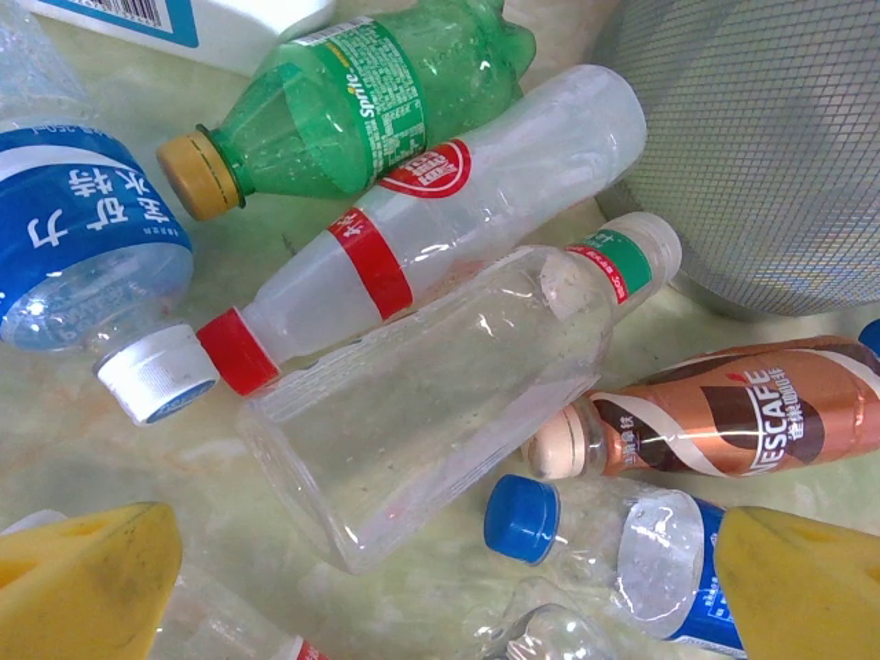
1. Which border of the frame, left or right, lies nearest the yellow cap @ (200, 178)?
left
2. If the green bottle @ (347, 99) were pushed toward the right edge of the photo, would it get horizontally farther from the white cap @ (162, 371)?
yes
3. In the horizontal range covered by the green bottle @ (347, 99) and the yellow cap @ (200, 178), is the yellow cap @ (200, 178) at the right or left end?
left
